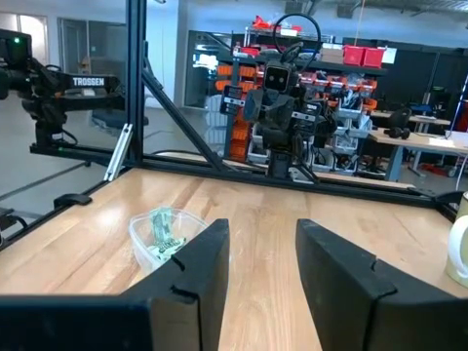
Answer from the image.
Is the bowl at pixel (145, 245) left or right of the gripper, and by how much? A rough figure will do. Something like 13cm to the left.
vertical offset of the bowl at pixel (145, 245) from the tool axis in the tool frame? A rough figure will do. Move 19cm down.
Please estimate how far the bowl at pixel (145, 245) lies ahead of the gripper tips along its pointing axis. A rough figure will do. 29cm more.
